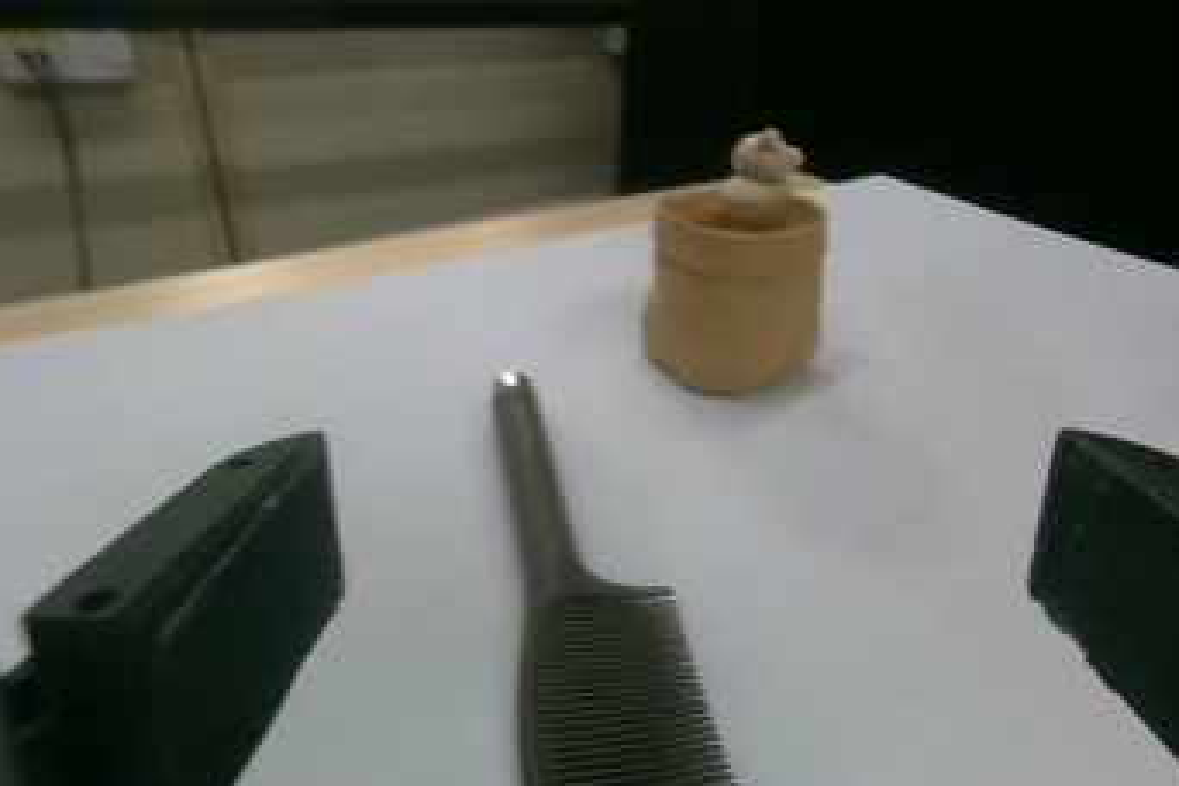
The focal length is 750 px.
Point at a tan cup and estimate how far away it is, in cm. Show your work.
Pixel: (732, 318)
Endpoints: (654, 287), (819, 299)
Size in pixels = √((819 - 654)² + (299 - 287)²) = 165 px
Real size ≈ 7.5 cm
Depth = focal length × real size / size in pixels = 750 × 7.5 / 165 = 34.1 cm
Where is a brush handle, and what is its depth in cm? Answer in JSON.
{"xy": [560, 577], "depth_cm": 22.6}
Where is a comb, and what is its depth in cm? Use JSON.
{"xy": [625, 763], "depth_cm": 18.6}
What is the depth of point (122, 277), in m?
1.296
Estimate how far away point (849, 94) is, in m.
1.332
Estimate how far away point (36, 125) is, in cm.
112.3
